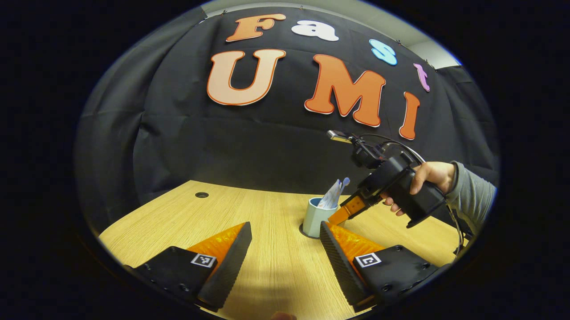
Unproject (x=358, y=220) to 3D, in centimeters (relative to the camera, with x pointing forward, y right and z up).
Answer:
(45.3, 27.5, -24.5)

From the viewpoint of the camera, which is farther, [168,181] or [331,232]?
[168,181]

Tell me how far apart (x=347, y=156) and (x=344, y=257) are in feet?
1.91

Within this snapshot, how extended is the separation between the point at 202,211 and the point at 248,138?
353 millimetres

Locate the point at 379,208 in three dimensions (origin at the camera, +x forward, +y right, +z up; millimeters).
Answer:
(546, 451, -246)

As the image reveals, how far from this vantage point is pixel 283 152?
0.57 metres

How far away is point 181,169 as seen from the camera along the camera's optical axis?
0.56 m

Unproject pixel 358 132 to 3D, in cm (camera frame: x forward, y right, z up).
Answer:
(55.5, 32.0, 15.5)

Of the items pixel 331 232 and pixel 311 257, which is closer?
pixel 331 232

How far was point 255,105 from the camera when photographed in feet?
1.60

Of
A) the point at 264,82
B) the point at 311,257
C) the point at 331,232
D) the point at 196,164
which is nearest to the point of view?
the point at 331,232

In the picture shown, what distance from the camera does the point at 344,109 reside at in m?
0.51

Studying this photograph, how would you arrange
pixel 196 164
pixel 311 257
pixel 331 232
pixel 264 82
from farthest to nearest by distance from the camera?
pixel 196 164, pixel 264 82, pixel 311 257, pixel 331 232

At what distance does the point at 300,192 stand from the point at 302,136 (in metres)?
0.29

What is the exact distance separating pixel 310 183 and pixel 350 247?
55.5 cm

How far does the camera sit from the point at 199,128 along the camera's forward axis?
50.8 cm

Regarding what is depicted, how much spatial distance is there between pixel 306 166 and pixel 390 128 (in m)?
0.48

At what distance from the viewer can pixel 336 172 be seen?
0.62m

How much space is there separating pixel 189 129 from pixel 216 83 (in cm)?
25.2

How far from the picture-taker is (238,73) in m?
0.43

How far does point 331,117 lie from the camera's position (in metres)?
0.53

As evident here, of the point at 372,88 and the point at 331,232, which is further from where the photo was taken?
the point at 372,88

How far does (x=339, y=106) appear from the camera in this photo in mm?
508
